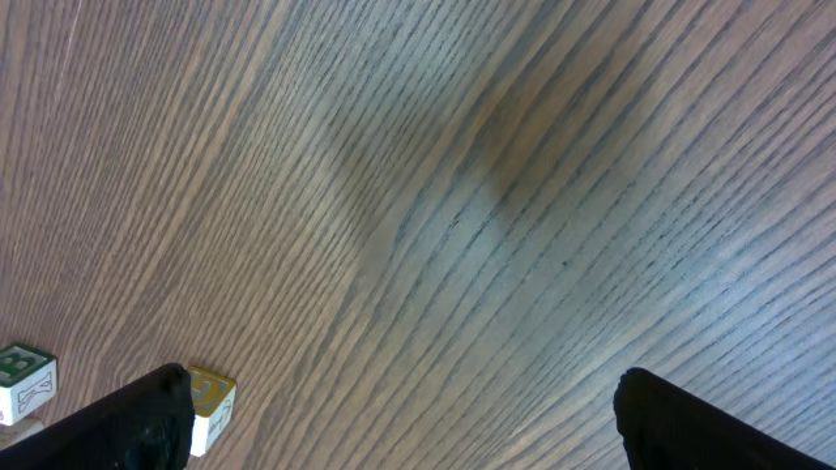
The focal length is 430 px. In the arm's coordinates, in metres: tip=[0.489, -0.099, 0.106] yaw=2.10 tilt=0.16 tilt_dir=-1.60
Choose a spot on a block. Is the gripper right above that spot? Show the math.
Block: pixel (28, 364)
Spot straight below the gripper: (446, 229)
Offset right in the picture ≈ -0.253 m
Offset up in the picture ≈ -0.099 m
Picture right, in the arm's axes = (cos(yaw), sin(yaw)) = (cos(2.10), sin(2.10)) = (-0.505, 0.863)
Picture up, in the arm's axes = (-sin(yaw), cos(yaw)) = (-0.863, -0.505)
Move = offset right × picture right + offset up × picture up = -0.253 × (-0.505, 0.863) + (-0.099) × (-0.863, -0.505) = (0.213, -0.168) m
New position = tip + move = (0.489, -0.099) + (0.213, -0.168) = (0.702, -0.267) m
Length of the move = √(0.213² + (-0.168)²) = 0.271 m
Lined up (within 0.02 m)? 0.271 ≥ 0.02, so no
